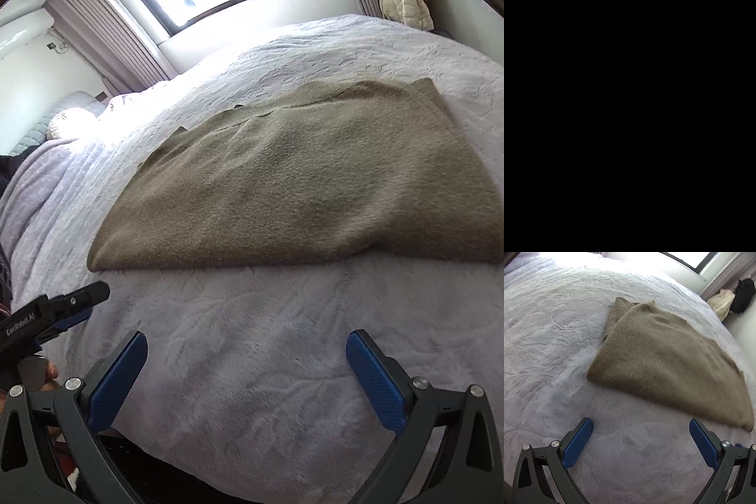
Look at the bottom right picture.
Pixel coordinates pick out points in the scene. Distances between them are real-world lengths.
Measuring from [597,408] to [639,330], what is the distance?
129 millimetres

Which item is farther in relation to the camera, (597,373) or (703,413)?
(703,413)

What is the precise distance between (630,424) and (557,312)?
23.6cm

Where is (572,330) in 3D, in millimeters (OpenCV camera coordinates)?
(-93, -77, 167)

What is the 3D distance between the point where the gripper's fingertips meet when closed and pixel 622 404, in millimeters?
24

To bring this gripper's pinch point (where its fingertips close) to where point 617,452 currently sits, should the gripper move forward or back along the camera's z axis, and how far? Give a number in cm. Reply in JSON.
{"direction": "back", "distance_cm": 2.4}

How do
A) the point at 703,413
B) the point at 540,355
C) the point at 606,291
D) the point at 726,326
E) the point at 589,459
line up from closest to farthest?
the point at 589,459 < the point at 540,355 < the point at 703,413 < the point at 606,291 < the point at 726,326

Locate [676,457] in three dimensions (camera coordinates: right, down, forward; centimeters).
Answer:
(5.5, 9.7, 11.7)

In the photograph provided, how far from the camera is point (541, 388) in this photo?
0.354 ft

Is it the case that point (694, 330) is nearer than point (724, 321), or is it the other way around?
point (694, 330)

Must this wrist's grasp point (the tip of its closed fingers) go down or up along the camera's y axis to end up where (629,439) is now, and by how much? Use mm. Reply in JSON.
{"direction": "down", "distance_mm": 22}

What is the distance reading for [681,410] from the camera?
0.151 meters

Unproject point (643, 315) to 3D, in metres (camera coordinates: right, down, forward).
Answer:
(0.023, -0.122, 0.213)

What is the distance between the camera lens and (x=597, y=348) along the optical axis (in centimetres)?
16.4

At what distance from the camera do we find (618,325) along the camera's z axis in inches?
6.38

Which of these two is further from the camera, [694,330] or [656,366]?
[694,330]

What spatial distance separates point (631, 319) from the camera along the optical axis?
0.185 m

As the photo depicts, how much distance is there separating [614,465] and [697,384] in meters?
0.163

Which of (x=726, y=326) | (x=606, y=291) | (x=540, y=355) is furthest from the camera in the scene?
(x=726, y=326)

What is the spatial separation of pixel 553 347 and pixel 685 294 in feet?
3.169

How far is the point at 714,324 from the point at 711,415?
0.591 metres

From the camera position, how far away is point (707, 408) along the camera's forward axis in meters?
0.161

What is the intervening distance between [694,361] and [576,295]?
1.025 ft

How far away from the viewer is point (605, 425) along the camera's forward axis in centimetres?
11.4

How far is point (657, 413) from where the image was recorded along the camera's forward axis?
5.48 inches

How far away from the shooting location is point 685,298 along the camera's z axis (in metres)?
0.615

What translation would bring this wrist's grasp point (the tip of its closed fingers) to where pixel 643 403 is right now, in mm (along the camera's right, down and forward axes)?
(5, -12, 12)
